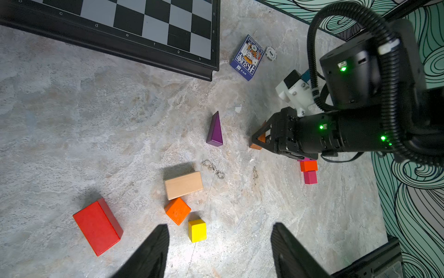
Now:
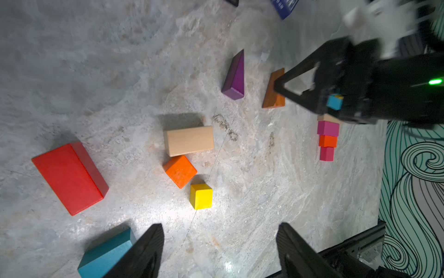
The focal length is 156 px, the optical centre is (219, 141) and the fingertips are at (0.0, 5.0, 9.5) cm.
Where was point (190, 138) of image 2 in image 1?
[183, 183]
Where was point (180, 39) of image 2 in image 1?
[171, 111]
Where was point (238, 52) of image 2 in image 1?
[215, 112]
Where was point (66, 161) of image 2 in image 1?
[94, 213]
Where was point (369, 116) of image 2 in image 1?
[301, 151]
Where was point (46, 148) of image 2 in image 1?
[80, 206]
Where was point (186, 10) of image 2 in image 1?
[175, 92]
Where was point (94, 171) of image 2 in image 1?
[113, 219]
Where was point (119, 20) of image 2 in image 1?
[129, 109]
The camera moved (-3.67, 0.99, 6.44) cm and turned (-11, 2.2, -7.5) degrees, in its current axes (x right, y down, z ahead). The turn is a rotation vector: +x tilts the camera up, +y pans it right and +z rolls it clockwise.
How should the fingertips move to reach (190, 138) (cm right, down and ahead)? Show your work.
Same point in image 1: (183, 183)
Lens distortion: small
With the camera's turn undone = (183, 183) rotated by (11, -2.2, 7.5) degrees = (175, 147)
Disparity in x = 175 - 190 = -15 px
Pixels from centre = 175 - 219 = -44 px
Depth = (focal length · move right - pixels from centre · move ahead) / disparity = (156 · (-3.67) - (-44) · 6.44) / (-15) = (-572.52 - (-283.36)) / (-15) = -289.16 / (-15) = 19.3 cm
Right of the camera = (x - centre x) · depth / focal length = (190 - 219) · 19.3 / 156 = -3.6 cm
Down from the camera = (y - centre y) · depth / focal length = (138 - 141) · 19.3 / 156 = -0.4 cm
Offset = (right, down, depth) - fingertips = (-3.6, -0.4, 19.3) - (0.0, 5.0, 9.5) = (-3.6, -5.4, 9.8) cm
If I closed now, would that point be between the fingertips? no
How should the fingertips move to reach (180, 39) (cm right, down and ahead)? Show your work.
Same point in image 1: (171, 111)
Lens distortion: small, but non-square pixels can throw off triangulation
Depth ≈ 20.7 cm
Right of the camera ≈ -5.1 cm
Down from the camera ≈ -12.8 cm
Offset = (right, down, depth) - fingertips = (-5.1, -12.8, 20.7) - (0.0, 5.0, 9.5) = (-5.1, -17.8, 11.2) cm
If I closed now, would that point be between the fingertips? no
